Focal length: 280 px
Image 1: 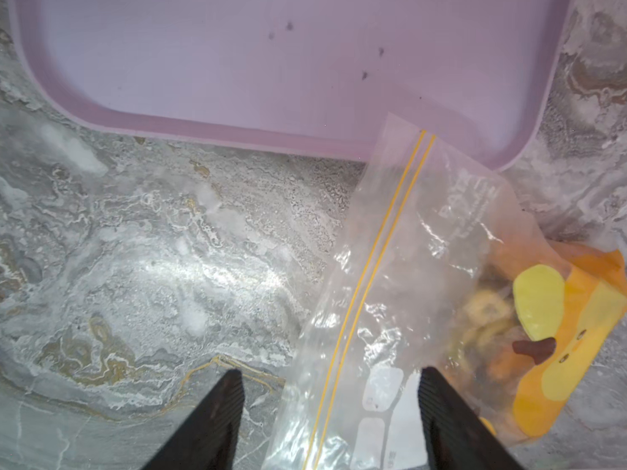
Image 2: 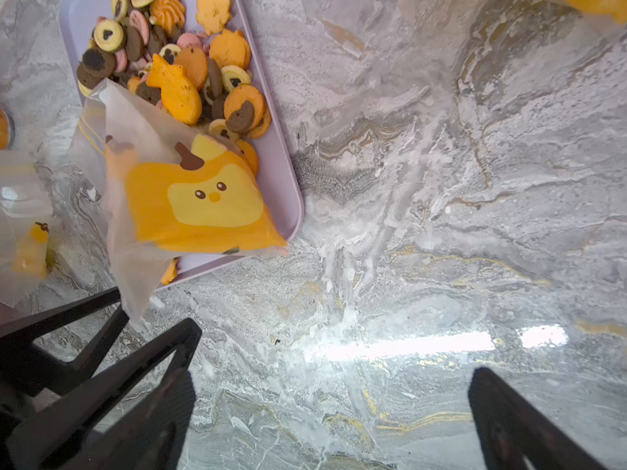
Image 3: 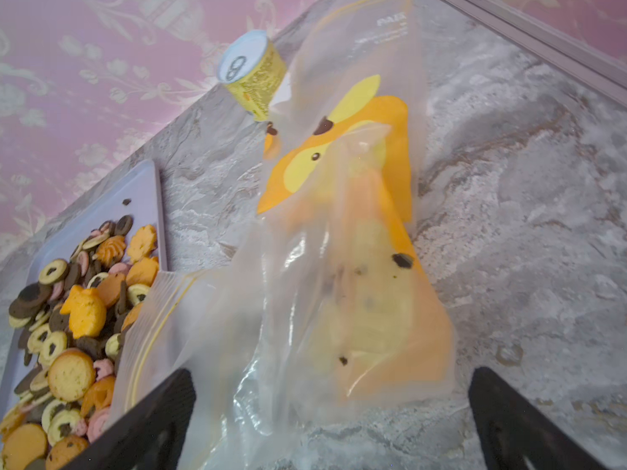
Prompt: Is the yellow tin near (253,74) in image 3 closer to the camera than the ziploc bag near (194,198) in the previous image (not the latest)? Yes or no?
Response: No

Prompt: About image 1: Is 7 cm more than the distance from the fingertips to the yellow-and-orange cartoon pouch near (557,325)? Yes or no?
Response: No

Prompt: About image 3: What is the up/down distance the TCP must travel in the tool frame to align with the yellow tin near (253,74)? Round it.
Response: Up by 9 cm

